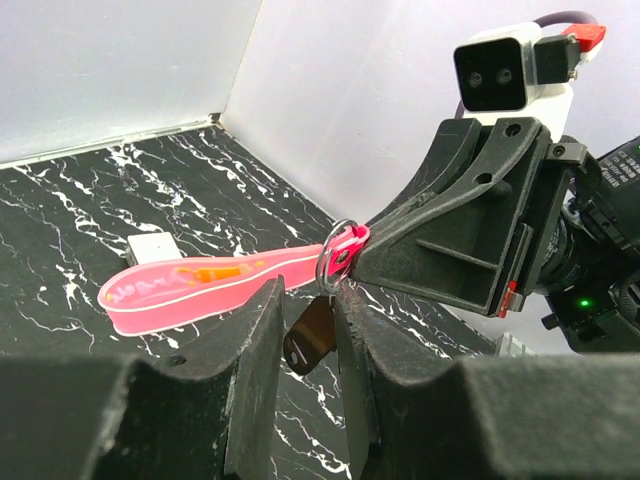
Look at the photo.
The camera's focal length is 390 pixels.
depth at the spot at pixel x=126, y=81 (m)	0.62
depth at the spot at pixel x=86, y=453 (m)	0.03
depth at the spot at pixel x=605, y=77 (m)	0.53
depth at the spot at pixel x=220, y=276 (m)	0.14
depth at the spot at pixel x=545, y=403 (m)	0.03
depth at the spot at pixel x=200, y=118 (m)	0.82
